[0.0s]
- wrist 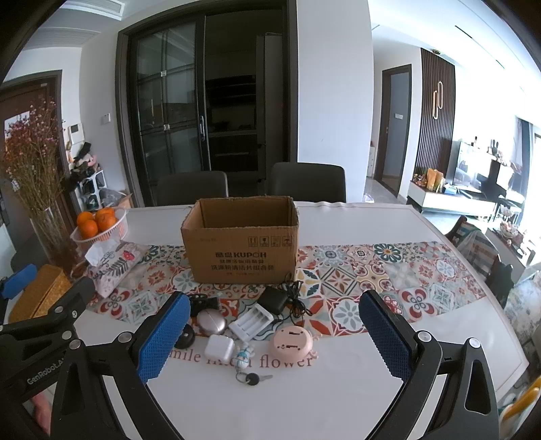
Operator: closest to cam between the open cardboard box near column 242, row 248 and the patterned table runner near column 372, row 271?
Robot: open cardboard box
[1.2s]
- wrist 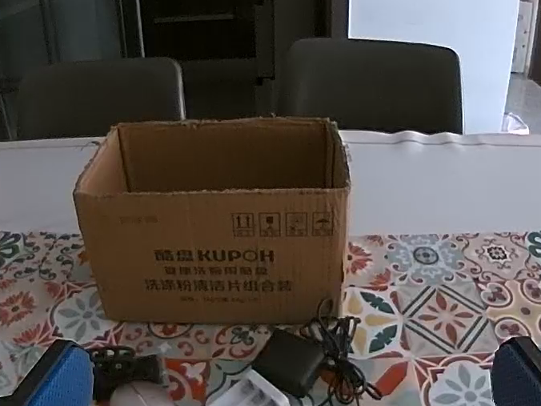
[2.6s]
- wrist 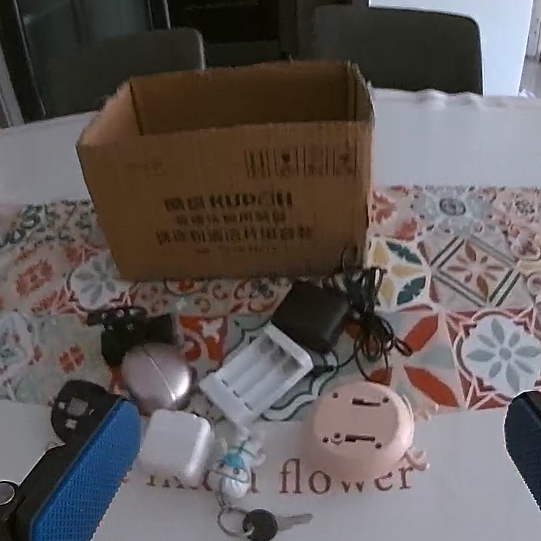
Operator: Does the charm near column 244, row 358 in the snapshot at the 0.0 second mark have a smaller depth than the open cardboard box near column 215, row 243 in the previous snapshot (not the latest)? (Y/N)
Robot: Y
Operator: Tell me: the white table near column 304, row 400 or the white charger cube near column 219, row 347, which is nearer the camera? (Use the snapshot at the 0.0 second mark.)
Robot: white table
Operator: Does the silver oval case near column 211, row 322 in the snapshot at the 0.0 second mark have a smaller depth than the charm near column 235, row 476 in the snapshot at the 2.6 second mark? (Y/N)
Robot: N
